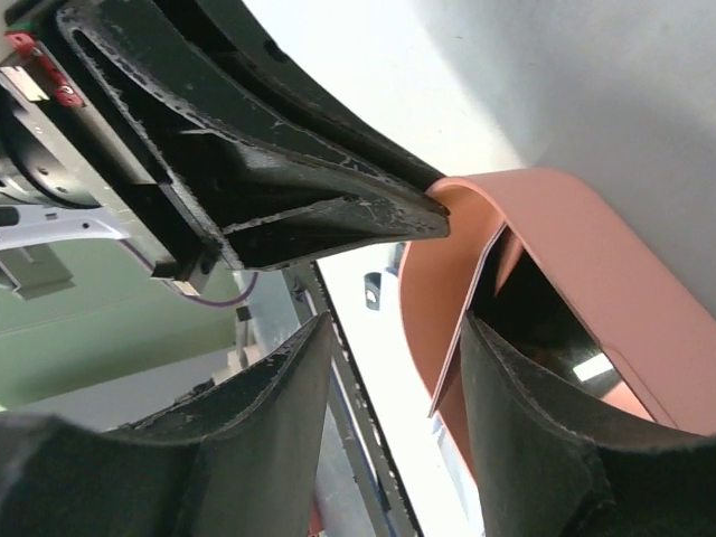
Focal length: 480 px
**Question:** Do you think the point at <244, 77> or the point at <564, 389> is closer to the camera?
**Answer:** point at <564, 389>

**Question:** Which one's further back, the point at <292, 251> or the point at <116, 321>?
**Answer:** point at <116, 321>

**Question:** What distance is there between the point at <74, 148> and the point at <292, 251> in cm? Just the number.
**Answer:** 8

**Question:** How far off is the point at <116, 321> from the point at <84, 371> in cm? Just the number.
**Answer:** 36

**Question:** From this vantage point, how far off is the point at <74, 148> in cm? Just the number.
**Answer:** 14

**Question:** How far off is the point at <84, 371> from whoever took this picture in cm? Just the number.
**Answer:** 202

